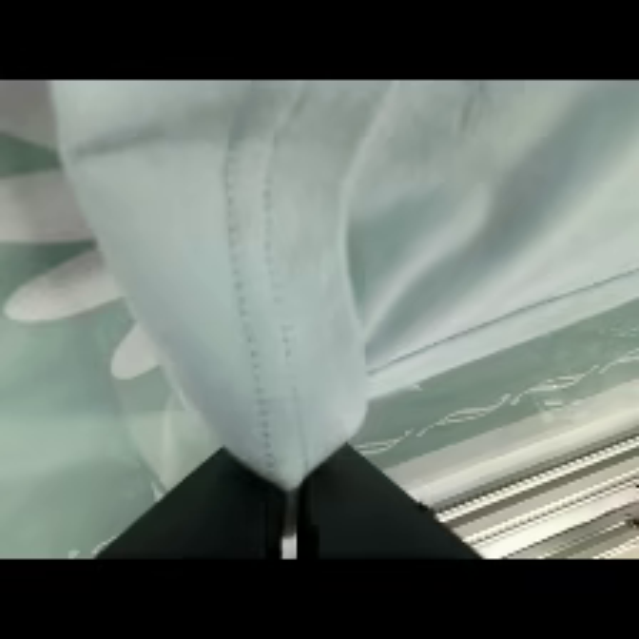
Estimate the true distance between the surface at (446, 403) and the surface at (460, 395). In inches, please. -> approximately 0.2in
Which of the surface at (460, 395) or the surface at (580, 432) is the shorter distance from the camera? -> the surface at (460, 395)
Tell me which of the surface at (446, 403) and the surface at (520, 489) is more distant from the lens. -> the surface at (520, 489)
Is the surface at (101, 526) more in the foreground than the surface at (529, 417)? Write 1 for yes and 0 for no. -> 1
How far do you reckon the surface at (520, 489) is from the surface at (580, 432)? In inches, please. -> approximately 1.7in
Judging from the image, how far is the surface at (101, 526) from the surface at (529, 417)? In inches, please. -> approximately 6.2in
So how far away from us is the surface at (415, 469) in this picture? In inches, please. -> approximately 9.9in
